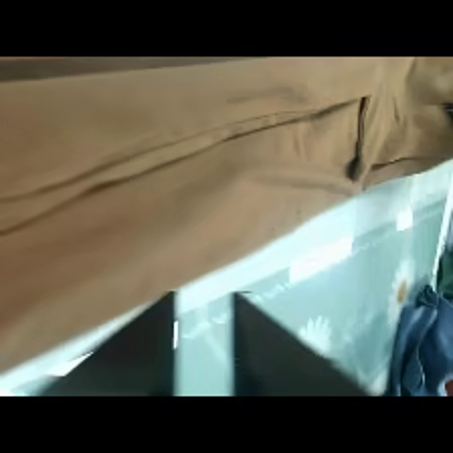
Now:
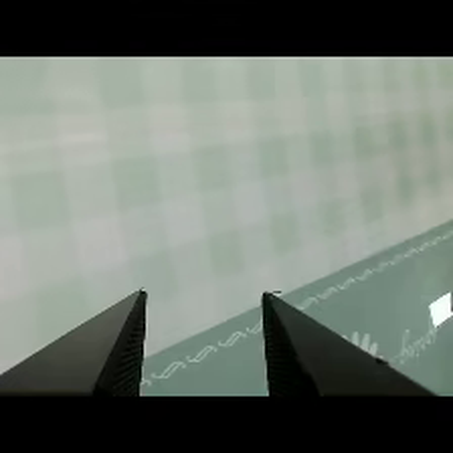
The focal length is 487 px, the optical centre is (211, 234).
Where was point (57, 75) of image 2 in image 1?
out of view
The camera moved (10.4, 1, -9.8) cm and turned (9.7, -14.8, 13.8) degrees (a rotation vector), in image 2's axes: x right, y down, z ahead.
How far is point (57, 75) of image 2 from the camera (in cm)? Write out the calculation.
Match in image 1: out of view, so can't triangulate
Estimated depth ≈ 35.2 cm
